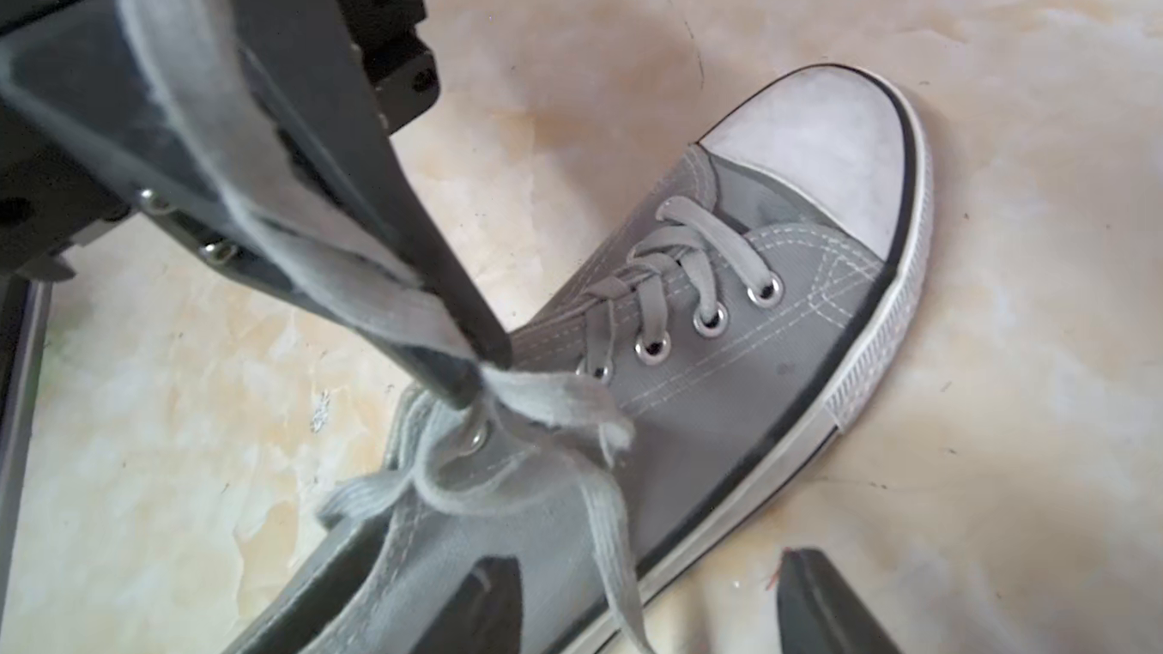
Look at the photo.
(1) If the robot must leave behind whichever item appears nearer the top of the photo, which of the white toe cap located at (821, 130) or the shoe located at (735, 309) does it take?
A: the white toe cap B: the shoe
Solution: B
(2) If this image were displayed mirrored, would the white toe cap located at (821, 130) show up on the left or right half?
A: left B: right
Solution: A
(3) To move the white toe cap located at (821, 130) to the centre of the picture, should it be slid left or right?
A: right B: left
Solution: B
